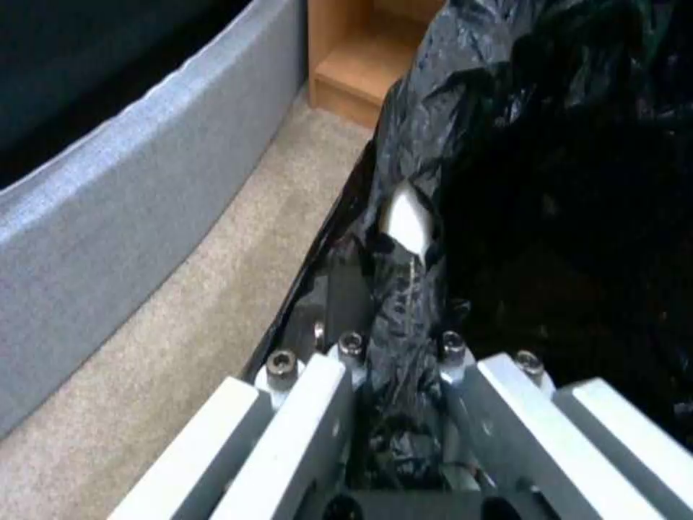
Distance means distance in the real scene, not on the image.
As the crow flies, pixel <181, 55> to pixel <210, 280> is 9.4 in.
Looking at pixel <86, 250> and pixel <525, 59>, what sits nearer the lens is pixel <525, 59>.
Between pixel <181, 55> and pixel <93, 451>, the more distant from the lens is pixel <181, 55>.
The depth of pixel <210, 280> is 21.0 in.
